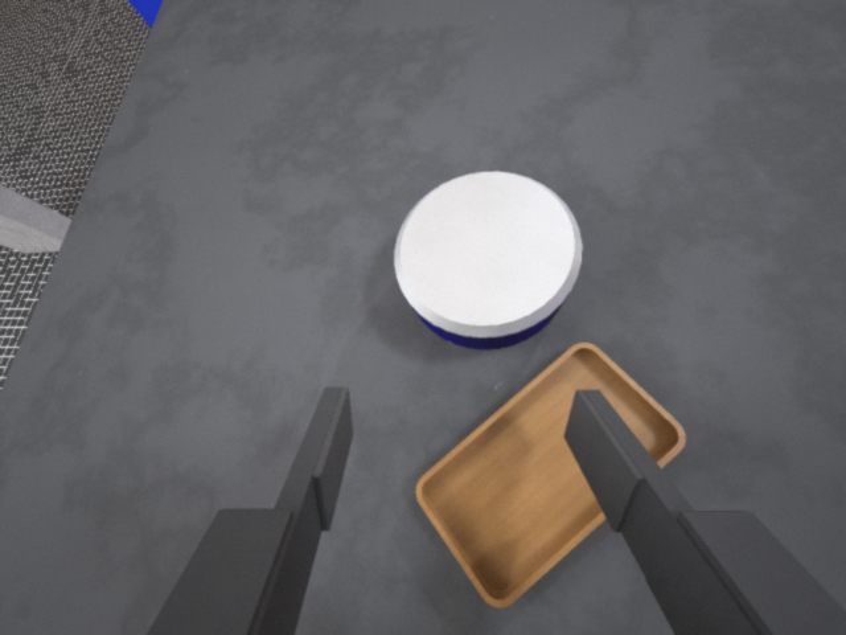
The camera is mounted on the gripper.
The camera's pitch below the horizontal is 69 degrees.
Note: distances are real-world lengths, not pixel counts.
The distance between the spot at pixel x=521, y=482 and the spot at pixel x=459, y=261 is 10.2 centimeters.
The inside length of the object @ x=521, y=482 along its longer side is 10.1 centimeters.
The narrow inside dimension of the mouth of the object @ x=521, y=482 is 5.2 centimeters.
